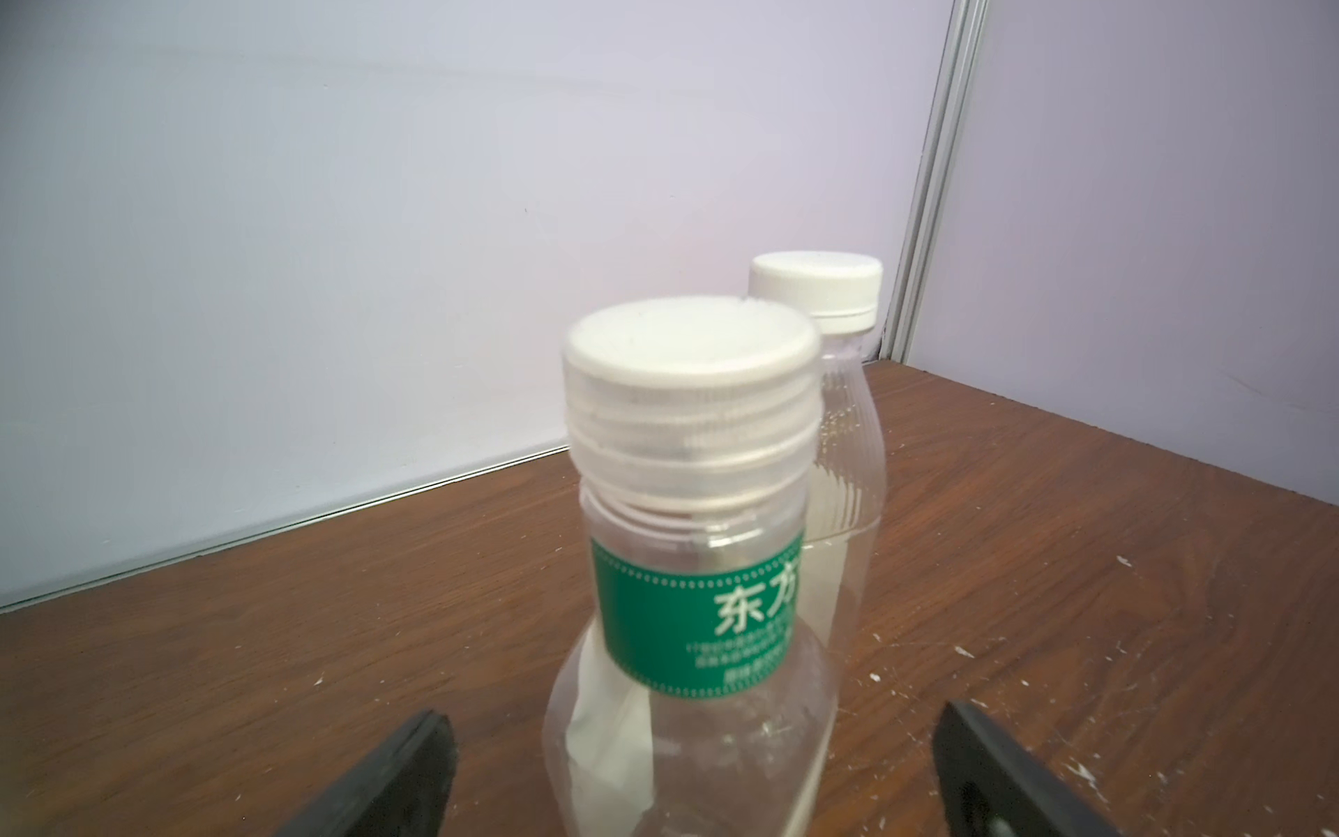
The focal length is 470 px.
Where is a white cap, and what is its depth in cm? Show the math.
Pixel: (820, 283)
Opposite edges: (749, 285), (878, 297)
Size in pixels = sqrt((878 - 749)^2 + (297 - 285)^2) = 130 px
Real size: about 3.9 cm
Distance = focal length * real size / size in pixels = 470 * 3.9 / 130 = 14.1 cm
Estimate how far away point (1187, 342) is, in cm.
45.9
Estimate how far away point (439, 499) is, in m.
0.398
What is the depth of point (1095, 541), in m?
0.348
